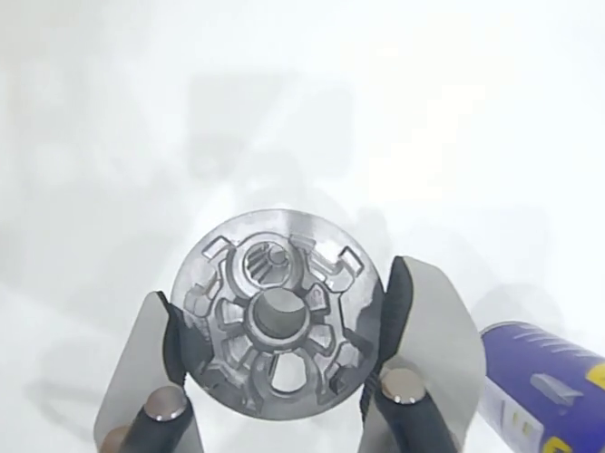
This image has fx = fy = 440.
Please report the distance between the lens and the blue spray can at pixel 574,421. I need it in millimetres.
Roughly 117mm
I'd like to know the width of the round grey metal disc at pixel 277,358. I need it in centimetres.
Roughly 5.3cm
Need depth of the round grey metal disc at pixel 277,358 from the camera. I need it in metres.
Roughly 0.113m
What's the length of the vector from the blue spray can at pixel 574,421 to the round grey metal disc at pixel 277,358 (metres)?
Roughly 0.083m
